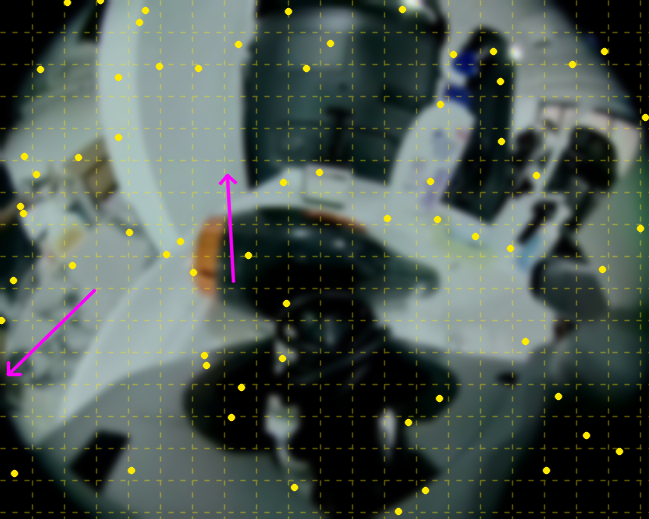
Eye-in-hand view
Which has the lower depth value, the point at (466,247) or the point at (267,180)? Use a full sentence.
The point at (466,247) and the point at (267,180) differ in depth, and the closer of them is the point at (466,247).
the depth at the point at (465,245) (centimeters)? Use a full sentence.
The distance between the camera and the point at (465,245) comes out to 20.1 centimeters.
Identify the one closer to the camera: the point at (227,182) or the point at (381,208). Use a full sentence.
Depth-wise, of the point at (227,182) and the point at (381,208), the nearer is the point at (381,208).
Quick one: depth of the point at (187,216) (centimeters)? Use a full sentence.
From the lens, the point at (187,216) is about 22.3 centimeters away.
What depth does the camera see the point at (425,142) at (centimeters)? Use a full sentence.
The picture puts the point at (425,142) at a depth of 14.3 centimeters.
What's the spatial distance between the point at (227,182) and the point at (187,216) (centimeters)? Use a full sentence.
The Euclidean distance from the point at (227,182) to the point at (187,216) measures 13.1 centimeters.
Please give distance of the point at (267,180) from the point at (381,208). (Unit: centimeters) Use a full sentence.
The distance separating the point at (267,180) and the point at (381,208) is roughly 37.0 centimeters.
